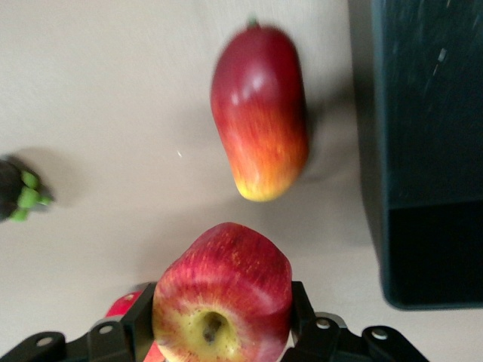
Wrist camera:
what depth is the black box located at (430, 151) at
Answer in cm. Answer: 22.0
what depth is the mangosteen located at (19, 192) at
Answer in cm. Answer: 26.6
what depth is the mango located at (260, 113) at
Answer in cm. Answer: 17.2
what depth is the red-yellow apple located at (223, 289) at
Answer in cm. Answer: 12.0
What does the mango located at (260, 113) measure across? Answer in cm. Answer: 5.8
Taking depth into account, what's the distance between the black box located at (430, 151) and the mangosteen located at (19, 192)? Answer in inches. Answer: 13.9
